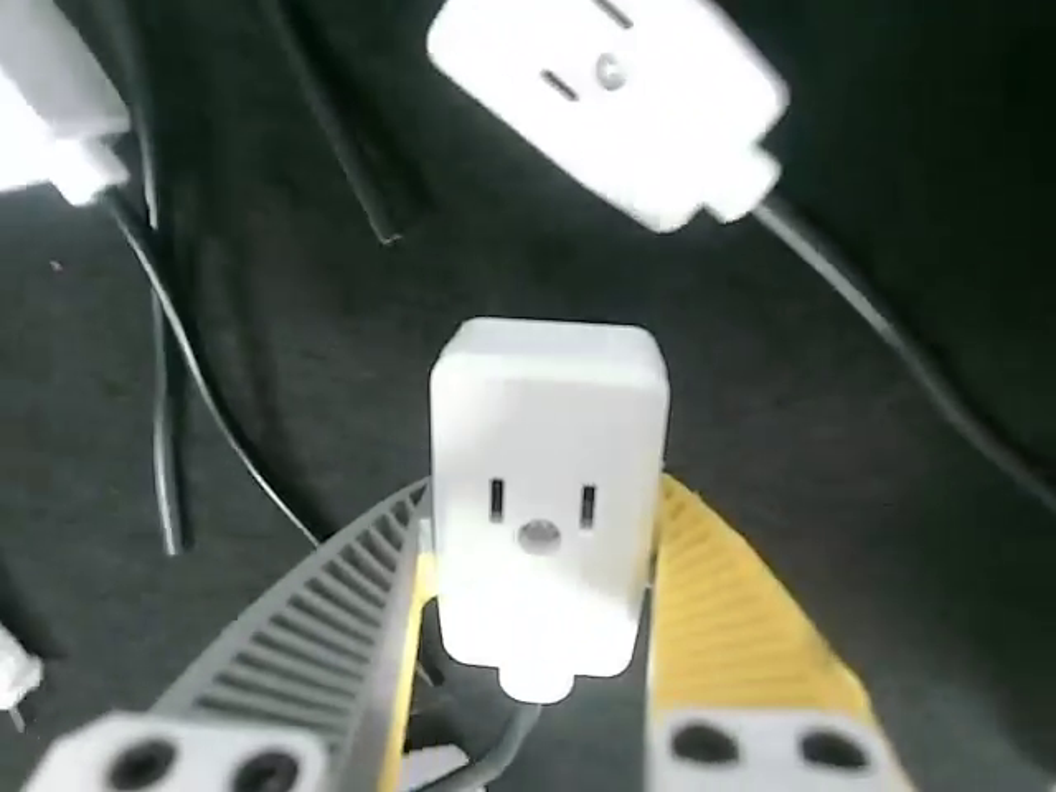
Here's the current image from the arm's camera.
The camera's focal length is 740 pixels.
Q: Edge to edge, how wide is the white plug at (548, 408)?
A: 1.3 inches.
